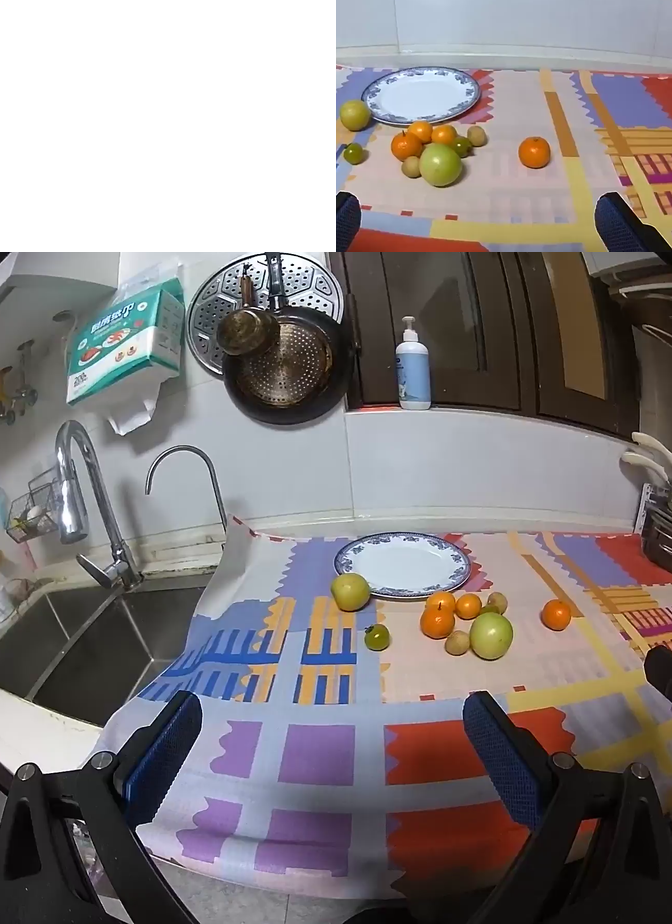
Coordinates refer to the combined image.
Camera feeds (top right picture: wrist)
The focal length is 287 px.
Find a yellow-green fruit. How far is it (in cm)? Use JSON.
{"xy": [354, 115], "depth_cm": 40.6}
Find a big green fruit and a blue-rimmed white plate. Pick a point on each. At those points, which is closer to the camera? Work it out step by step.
Big green fruit: at (440, 164), depth: about 31.2 cm
Blue-rimmed white plate: at (421, 94), depth: about 52.6 cm
Compare the depths: 31.2 < 52.6
Closer to the camera: big green fruit
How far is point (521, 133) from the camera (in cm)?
42.4
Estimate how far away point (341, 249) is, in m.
0.08
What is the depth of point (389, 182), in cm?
33.3
